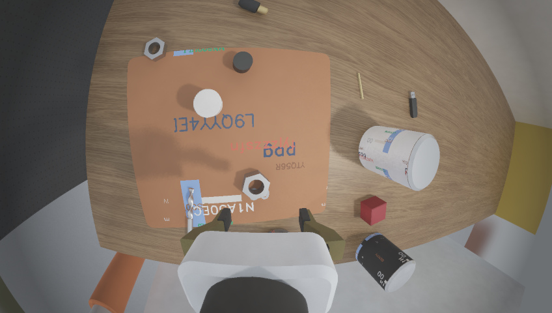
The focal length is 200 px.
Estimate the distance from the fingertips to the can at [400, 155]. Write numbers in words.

Seventeen centimetres.

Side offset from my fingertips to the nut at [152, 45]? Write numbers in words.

Left by fourteen centimetres.

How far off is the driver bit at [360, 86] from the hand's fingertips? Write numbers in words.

Twenty-three centimetres.

